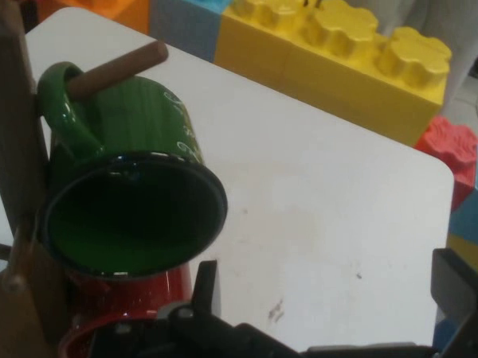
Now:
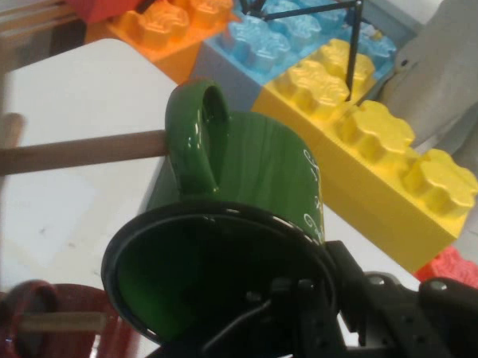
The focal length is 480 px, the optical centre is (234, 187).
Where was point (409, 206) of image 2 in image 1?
[389, 88]
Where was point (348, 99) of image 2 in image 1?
[306, 3]
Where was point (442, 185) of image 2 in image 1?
[415, 59]
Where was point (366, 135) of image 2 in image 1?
[332, 32]
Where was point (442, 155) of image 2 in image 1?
[408, 31]
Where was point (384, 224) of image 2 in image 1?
[371, 113]
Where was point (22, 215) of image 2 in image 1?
hidden
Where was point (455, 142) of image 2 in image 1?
[419, 16]
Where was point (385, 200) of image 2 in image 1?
[366, 89]
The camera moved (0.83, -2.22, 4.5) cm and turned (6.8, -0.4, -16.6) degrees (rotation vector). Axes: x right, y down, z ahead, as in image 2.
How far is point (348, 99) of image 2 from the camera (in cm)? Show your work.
In image 1: (306, 3)
Lens distortion: small
Corrected for the turn = (306, 3) rotated by (-6.8, 0.4, 16.6) degrees = (347, 92)
Disparity in y = 92 - 99 = -7 px, too small to triangulate
Estimated depth ≈ 104.1 cm
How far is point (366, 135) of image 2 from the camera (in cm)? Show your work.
In image 1: (332, 32)
Lens distortion: small
Corrected for the turn = (332, 32) rotated by (-6.8, 0.4, 16.6) degrees = (364, 126)
Disparity in y = 126 - 135 = -9 px, too small to triangulate
Estimated depth ≈ 93.1 cm
